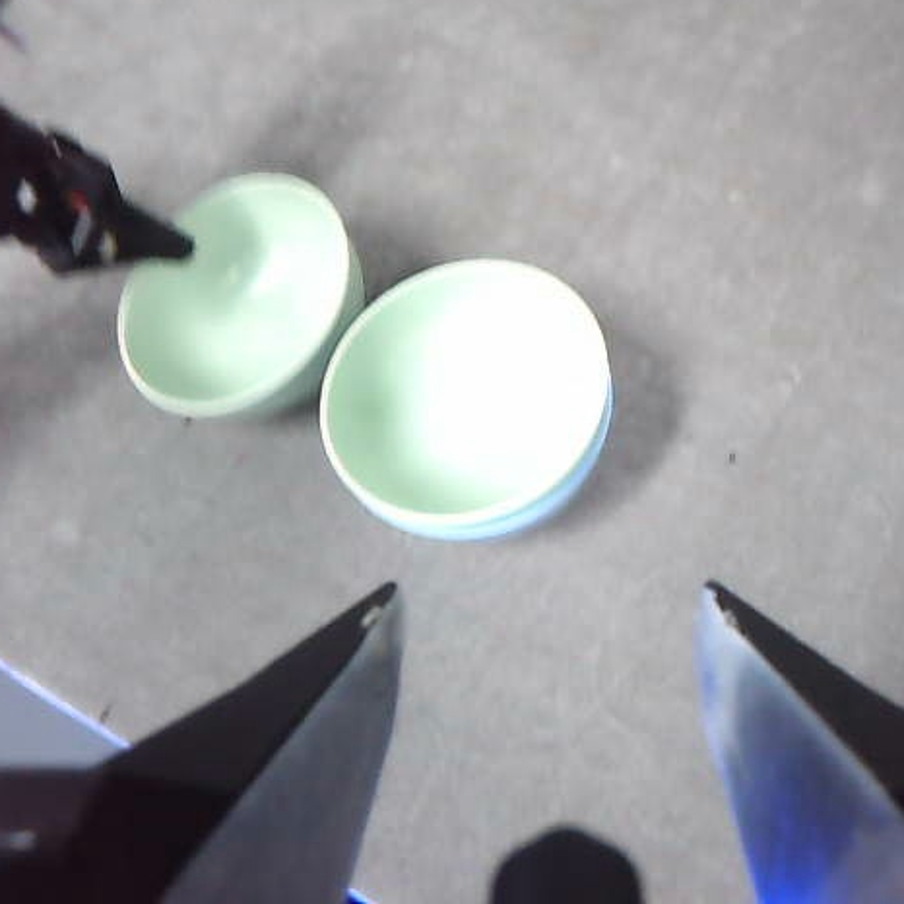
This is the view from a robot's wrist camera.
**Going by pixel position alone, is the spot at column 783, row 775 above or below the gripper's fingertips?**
below

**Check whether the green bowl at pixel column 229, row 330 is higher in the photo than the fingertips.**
yes

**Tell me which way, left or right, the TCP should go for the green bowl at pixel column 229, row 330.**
left

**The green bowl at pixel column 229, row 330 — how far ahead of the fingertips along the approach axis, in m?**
0.37

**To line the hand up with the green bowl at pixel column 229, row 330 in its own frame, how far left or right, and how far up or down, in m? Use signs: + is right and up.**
[-0.18, -0.05]

